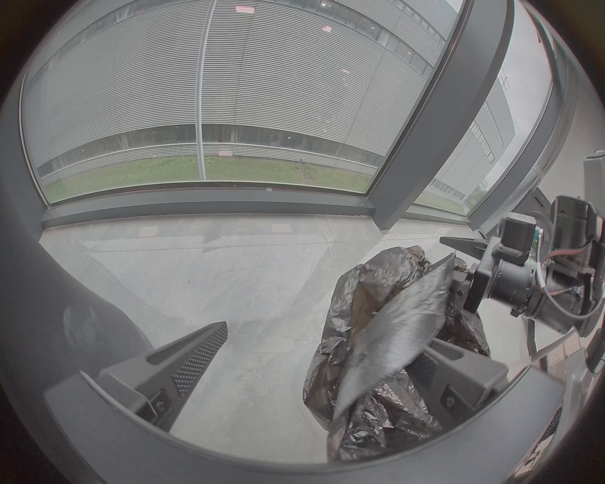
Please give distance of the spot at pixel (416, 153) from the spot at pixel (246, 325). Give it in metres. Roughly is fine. From the spot at pixel (416, 153) to the spot at pixel (246, 325) it is 0.63 metres.
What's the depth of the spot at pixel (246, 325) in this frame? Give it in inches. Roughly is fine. The spot at pixel (246, 325) is at a depth of 11 inches.
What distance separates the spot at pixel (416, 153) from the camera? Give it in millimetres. Looking through the camera, the spot at pixel (416, 153) is about 389 millimetres away.
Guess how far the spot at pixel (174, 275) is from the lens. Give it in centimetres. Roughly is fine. In camera coordinates, the spot at pixel (174, 275) has a depth of 30 centimetres.
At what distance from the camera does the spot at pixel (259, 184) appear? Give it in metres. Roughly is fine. In camera coordinates, the spot at pixel (259, 184) has a depth of 0.48 metres.
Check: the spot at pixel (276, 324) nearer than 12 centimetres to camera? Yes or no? No
